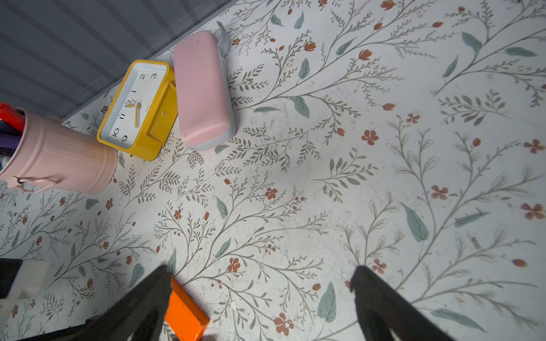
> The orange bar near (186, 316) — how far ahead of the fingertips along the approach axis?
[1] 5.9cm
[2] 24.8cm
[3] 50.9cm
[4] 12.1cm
1
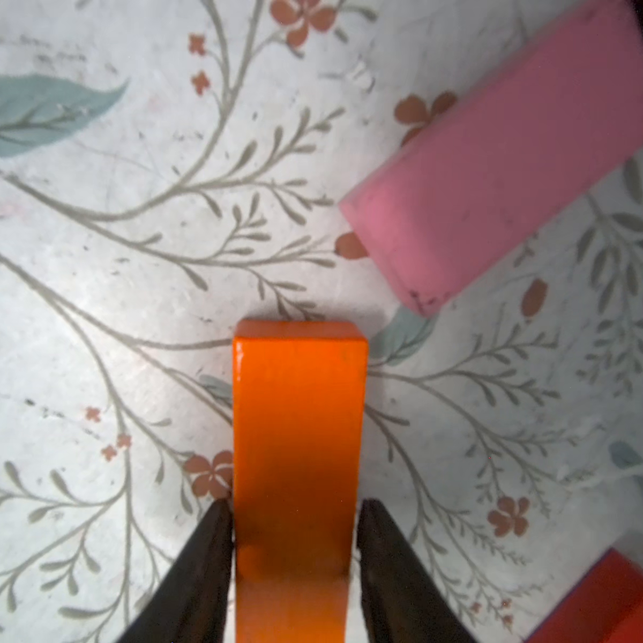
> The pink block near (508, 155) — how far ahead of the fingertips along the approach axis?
1.3cm
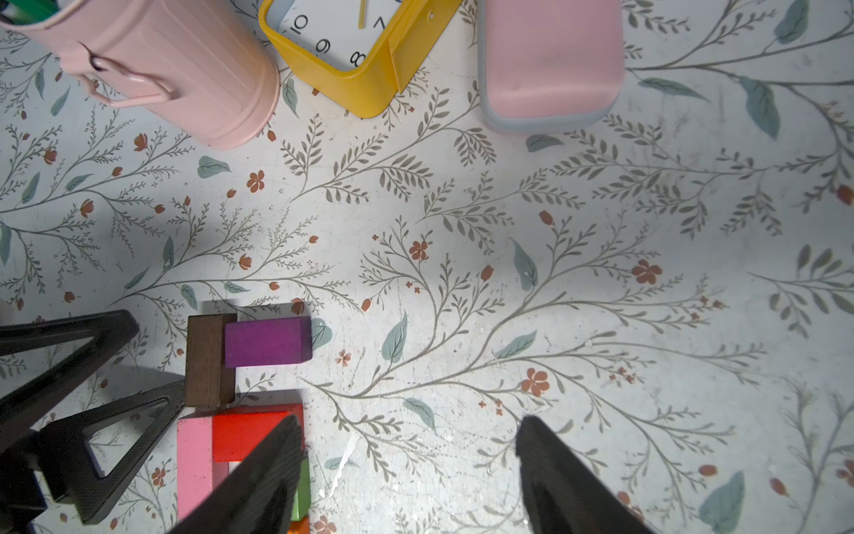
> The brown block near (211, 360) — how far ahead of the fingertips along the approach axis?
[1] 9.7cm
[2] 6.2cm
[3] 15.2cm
1
